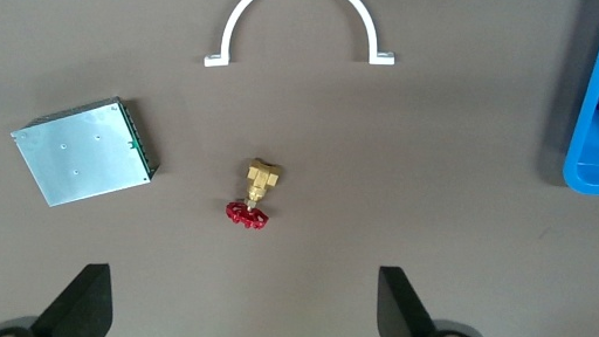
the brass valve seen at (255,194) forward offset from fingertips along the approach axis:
35.8 centimetres.
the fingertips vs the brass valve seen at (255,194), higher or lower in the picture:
Lower.
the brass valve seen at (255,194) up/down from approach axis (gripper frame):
5.6 centimetres down.
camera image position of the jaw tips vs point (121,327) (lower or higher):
Higher.
